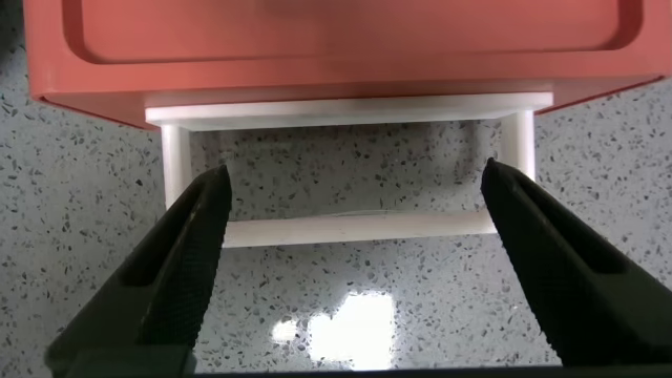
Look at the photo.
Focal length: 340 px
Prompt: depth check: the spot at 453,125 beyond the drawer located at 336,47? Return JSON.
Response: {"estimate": true}

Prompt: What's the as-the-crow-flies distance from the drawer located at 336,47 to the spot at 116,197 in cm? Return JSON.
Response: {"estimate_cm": 14.1}

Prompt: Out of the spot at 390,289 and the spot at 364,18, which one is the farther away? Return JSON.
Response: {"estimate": "spot at 390,289"}

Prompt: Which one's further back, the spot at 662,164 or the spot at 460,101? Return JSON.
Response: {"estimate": "spot at 662,164"}

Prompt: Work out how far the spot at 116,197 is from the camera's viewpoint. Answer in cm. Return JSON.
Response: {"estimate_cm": 17.3}

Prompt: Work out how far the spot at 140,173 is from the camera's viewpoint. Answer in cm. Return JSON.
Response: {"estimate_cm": 17.4}

